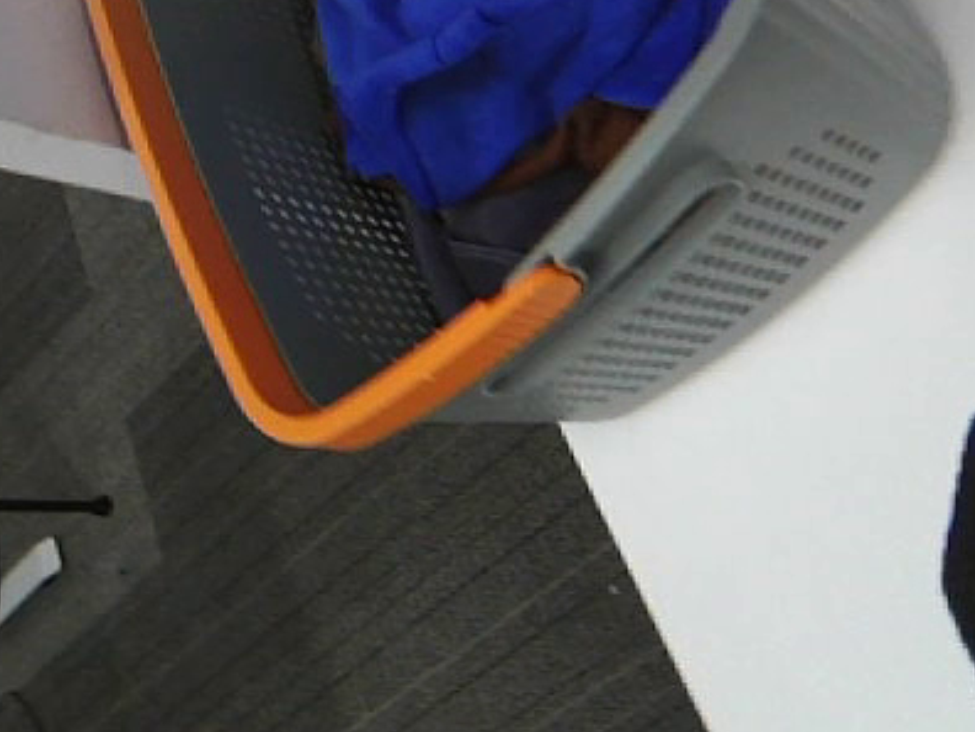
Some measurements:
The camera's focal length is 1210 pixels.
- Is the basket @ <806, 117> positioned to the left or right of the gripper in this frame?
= right
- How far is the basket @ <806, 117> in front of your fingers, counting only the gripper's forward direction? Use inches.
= 10.9
